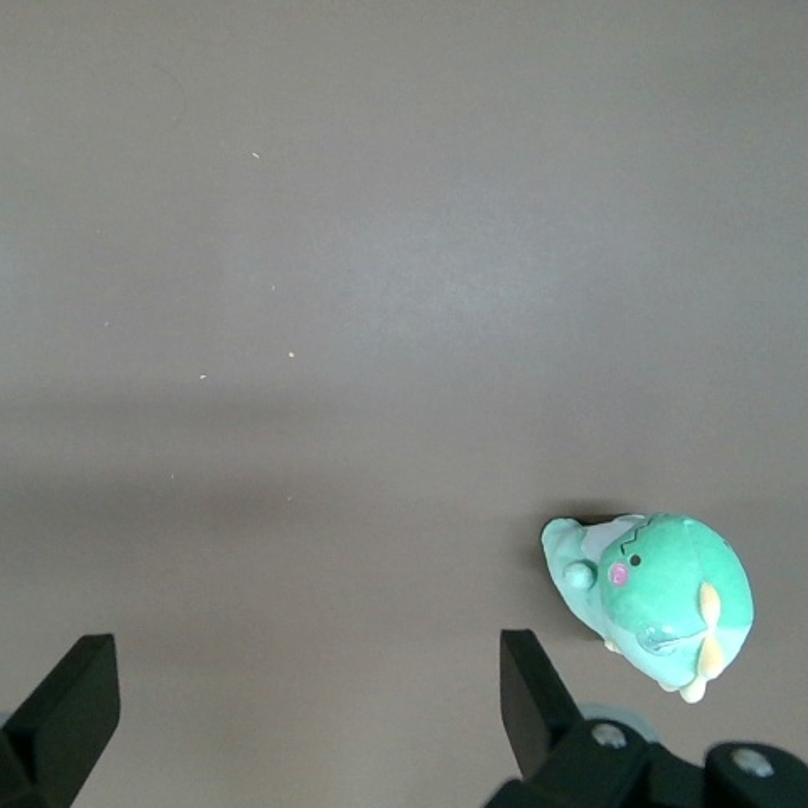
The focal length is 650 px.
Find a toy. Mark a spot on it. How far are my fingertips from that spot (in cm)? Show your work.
Where the fingertips would meet: pixel (309, 643), depth ~ 16.4 cm
Toy: pixel (653, 581), depth ~ 45.4 cm
Forward = object depth - fingertip depth = 45.4 - 16.4 = 29.0 cm
Right of the fingertips ~ 22.2 cm
Down from the fingertips ~ 6.3 cm
Distance = sqrt(forward**2 + right**2 + down**2) = sqrt(29.0**2 + 22.2**2 + 6.3**2) = 37.1 cm
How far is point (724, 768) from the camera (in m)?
0.094
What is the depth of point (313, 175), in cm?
57.4
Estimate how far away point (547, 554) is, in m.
0.593
